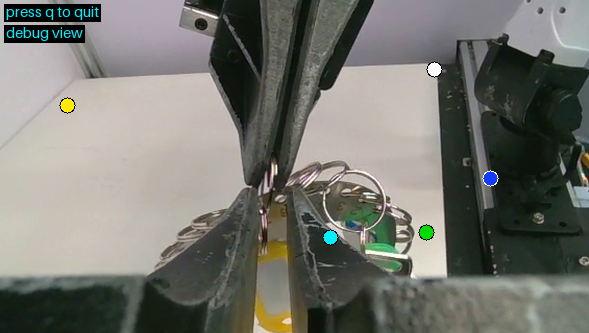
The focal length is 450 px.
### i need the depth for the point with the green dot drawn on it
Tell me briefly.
46.9 cm.

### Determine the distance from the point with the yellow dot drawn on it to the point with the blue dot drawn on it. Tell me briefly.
Around 72.2 cm.

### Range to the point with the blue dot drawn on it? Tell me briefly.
It's about 49.9 cm away.

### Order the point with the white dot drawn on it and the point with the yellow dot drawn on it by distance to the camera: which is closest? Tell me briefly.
That's the point with the white dot drawn on it.

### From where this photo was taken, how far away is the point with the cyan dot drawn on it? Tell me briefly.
Depth: 10.1 cm.

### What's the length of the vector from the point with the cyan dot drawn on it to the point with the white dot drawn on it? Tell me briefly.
Best guess: 66.2 cm.

